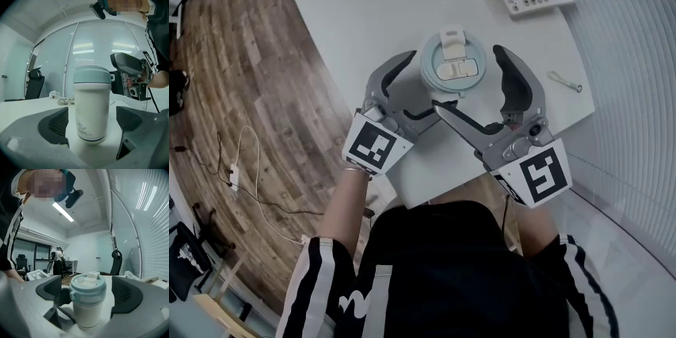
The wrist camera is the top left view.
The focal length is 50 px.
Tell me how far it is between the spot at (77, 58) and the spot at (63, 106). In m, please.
0.584 metres.

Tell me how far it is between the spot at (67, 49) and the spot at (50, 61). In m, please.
0.382 metres.

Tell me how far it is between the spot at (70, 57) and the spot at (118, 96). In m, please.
0.801 metres.

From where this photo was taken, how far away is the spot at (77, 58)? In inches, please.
24.9 inches.

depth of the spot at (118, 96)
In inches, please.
18.5 inches.

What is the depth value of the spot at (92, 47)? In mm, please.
587 millimetres.

